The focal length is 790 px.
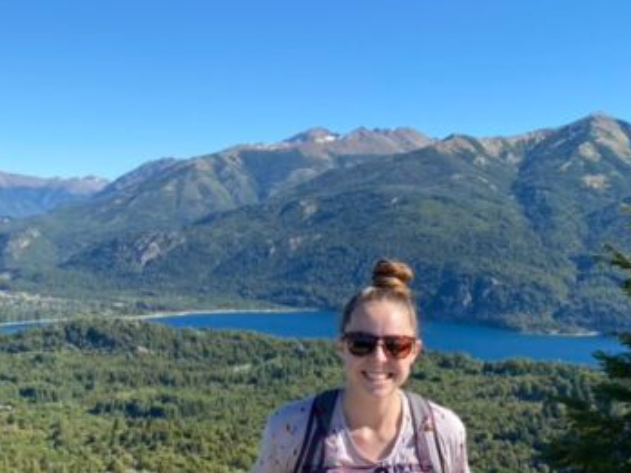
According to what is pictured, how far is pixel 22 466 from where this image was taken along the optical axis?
70.2 meters

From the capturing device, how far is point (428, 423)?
1939 mm

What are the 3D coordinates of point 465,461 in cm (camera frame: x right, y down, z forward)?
(37, 56, 194)

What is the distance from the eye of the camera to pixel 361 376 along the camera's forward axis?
6.19ft

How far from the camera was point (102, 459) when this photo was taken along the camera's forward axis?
250 feet

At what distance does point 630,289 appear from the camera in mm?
13718

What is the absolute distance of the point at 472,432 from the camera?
218 feet

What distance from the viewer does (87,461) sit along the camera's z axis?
248ft

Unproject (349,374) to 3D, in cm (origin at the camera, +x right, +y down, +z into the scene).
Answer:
(8, 34, 190)

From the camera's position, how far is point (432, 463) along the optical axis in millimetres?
1907

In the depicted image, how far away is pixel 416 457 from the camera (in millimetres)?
1891

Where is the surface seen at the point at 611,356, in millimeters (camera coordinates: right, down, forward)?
(4977, 2024, 13046)

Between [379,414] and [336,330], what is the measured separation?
0.25m
